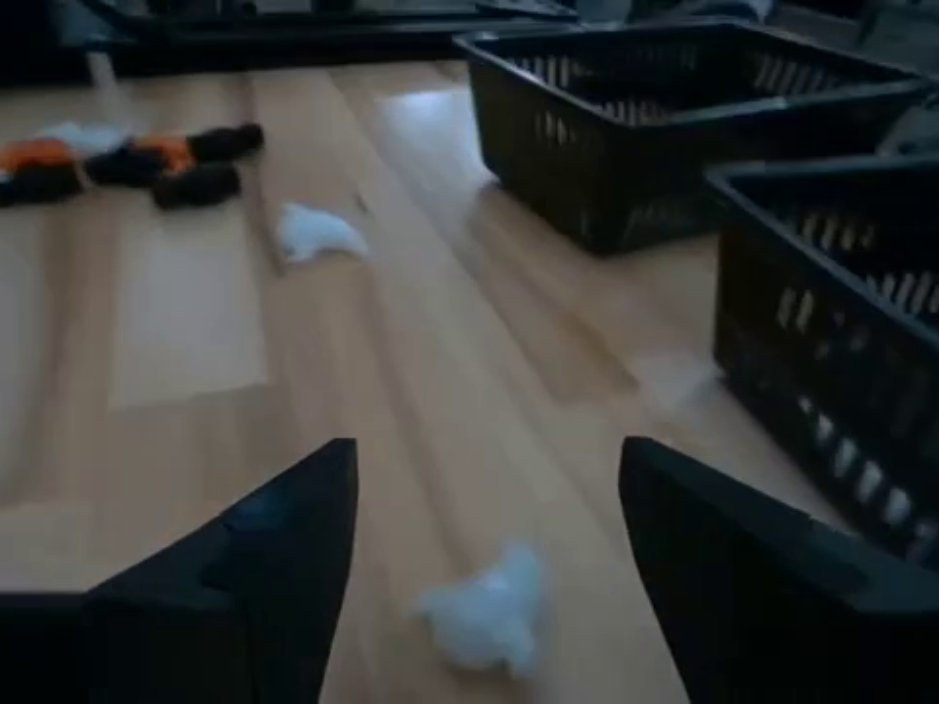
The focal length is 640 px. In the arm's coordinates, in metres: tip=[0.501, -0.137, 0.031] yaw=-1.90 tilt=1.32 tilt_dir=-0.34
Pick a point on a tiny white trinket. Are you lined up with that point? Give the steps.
Tiny white trinket: at (484, 611)
Where the gripper would land if lowered vertically: (472, 573)
Error right in the picture ≈ 0.002 m
Error up in the picture ≈ -0.008 m
Picture right, in the arm's axes = (cos(yaw), sin(yaw)) = (cos(-1.90), sin(-1.90)) = (-0.323, -0.946)
Picture up, in the arm's axes = (-sin(yaw), cos(yaw)) = (0.946, -0.323)
Move = error right · picture right + error up · picture up = 0.002 · (-0.323, -0.946) + (-0.008) · (0.946, -0.323) = (-0.008, 0.001) m
Target = tip + move = (0.501, -0.137) + (-0.008, 0.001) = (0.493, -0.136) m
Length of the move = √((-0.008)² + 0.001²) = 0.008 m
Lined up (within 0.02 m)? 0.008 < 0.02, so yes
